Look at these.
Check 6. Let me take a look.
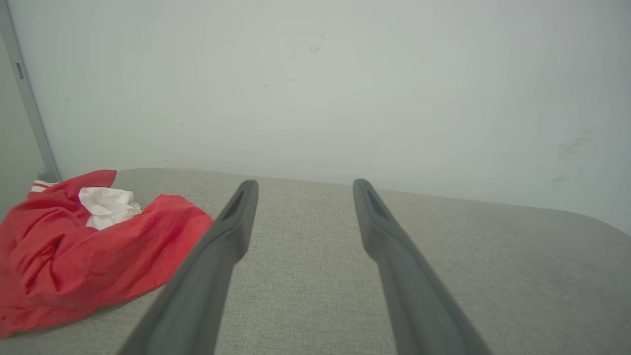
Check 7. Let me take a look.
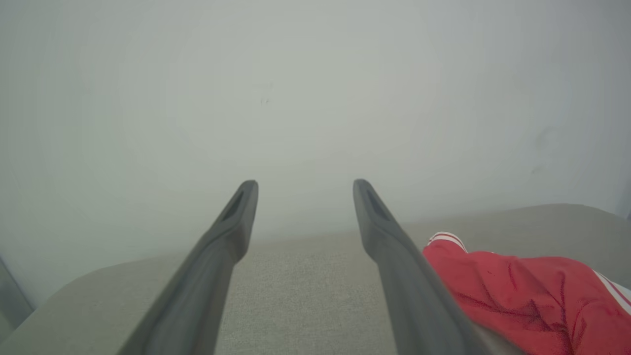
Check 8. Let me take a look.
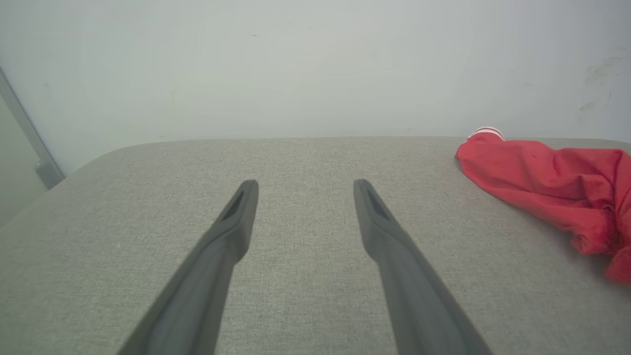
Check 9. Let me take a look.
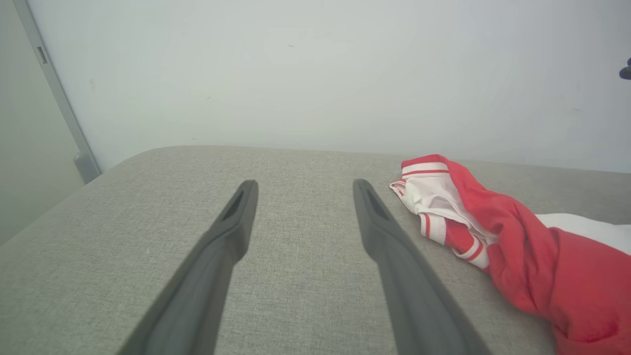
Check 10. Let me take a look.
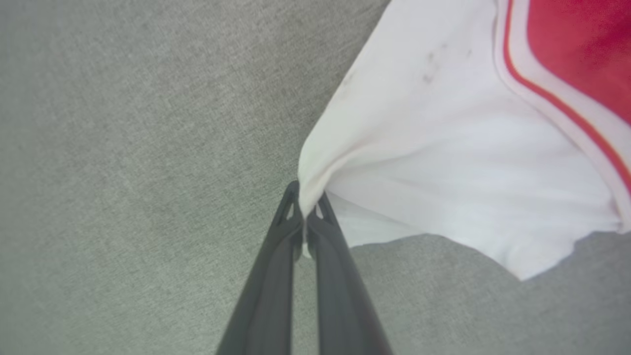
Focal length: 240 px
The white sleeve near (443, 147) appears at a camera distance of 114 mm.
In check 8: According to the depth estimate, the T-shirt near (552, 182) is 235 mm from the camera.
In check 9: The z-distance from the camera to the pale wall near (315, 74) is 525 mm.
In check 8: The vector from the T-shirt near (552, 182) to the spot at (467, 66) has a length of 407 mm.
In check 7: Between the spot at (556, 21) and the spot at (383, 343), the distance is 799 mm.
